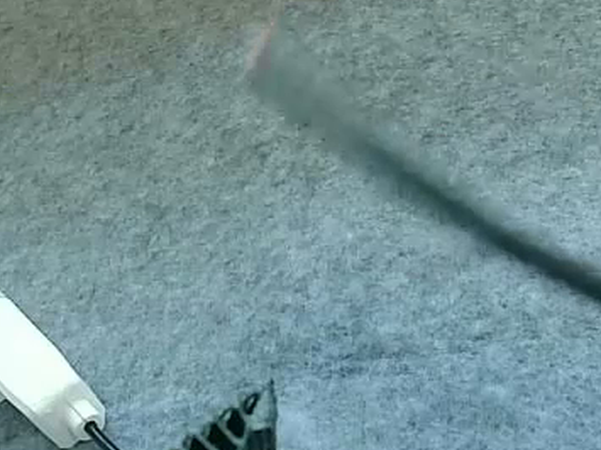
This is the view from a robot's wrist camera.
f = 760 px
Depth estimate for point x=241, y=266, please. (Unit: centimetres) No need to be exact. 27 centimeters.
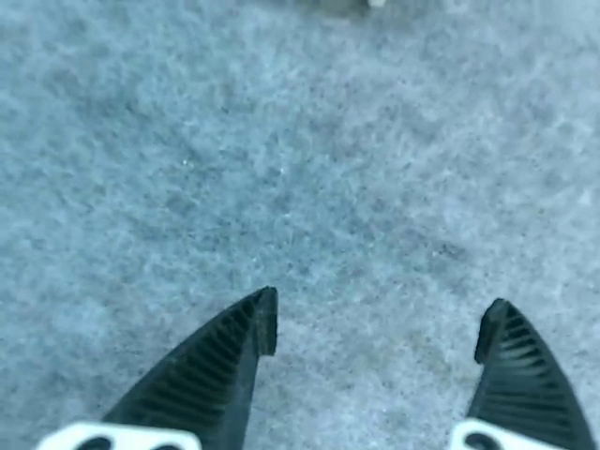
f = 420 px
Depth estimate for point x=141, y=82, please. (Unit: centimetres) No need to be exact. 11 centimeters.
